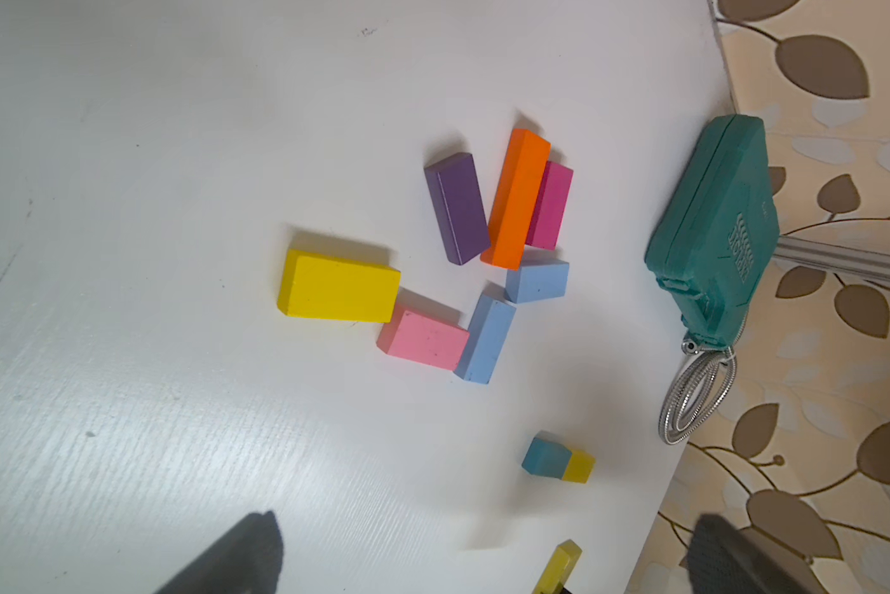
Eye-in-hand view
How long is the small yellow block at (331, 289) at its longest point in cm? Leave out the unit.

6.0

